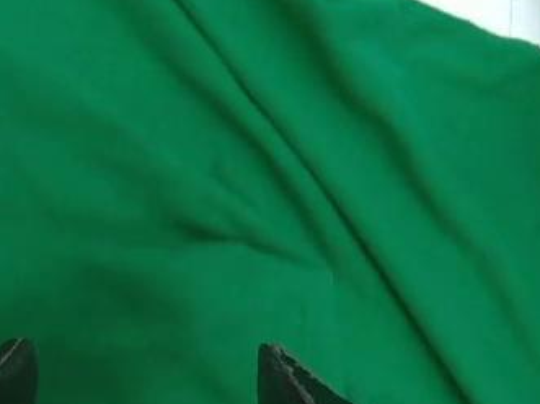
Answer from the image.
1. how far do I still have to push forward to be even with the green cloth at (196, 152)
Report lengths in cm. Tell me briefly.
About 9.2 cm along the axis.
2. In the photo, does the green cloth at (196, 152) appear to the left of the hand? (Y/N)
N
